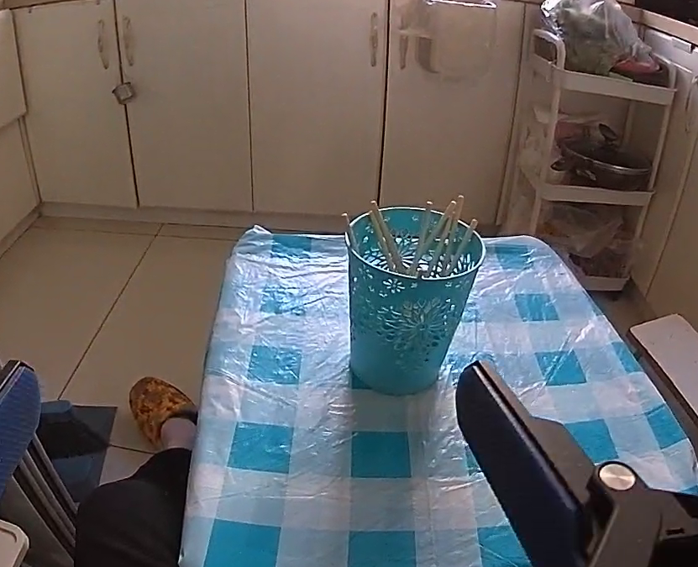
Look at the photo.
Q1. i need the depth for the turquoise perforated holder at (411, 312)
[centimeters]
A1. It's roughly 45.8 centimetres from the lens.

Q2. Pixel (3, 289) closer than 300 centimetres to the lens?
A2. Yes

Q3. The white rolling cart at (588, 194) — depth, in centimeters?
A3. I'd say 118.2 centimetres.

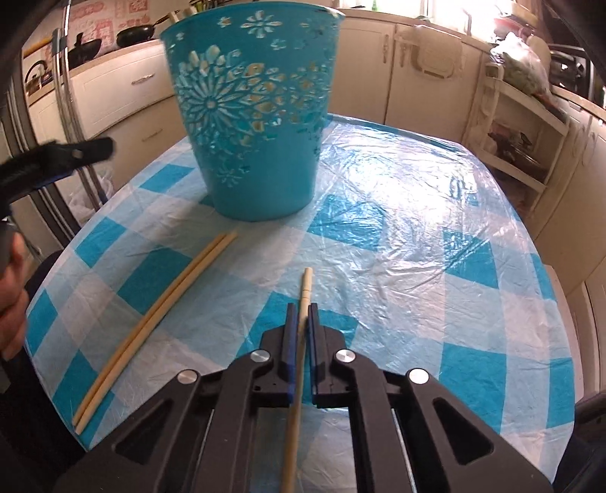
Q4. i need the depth for the single pale wooden chopstick at (305, 288)
[centimeters]
A4. It's roughly 13.9 centimetres from the lens.

Q5. Pixel (212, 264) closer than 30 centimetres to the lens?
A5. Yes

Q6. The blue-and-white checked plastic cover at (435, 212) — depth, in centimeters?
A6. I'd say 19.5 centimetres.

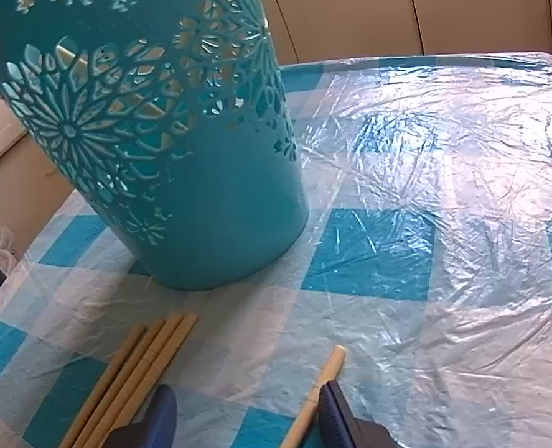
Q7. i need the depth for pixel (359, 245)
[centimeters]
A7. It's roughly 17.3 centimetres from the lens.

Q8. The teal perforated plastic basket at (149, 109) closer than 5 centimetres to the lens?
A8. No

Q9. Pixel (144, 241) — depth, in centimeters?
A9. I'd say 16.2 centimetres.

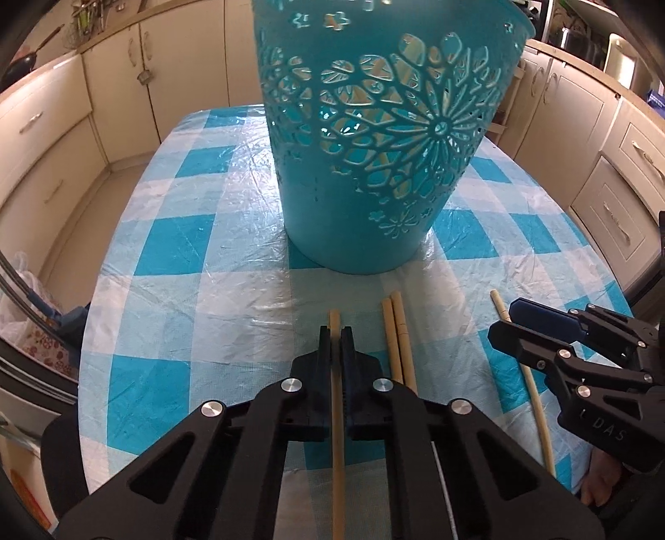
Q10. i need the depth for the teal plastic basket at (373, 166)
[centimeters]
A10. It's roughly 9.1 centimetres from the lens.

Q11. Pixel (325, 250) closer than 10 centimetres to the lens?
A11. No

Q12. Pixel (338, 145) — depth, in centimeters?
A12. I'd say 8.7 centimetres.

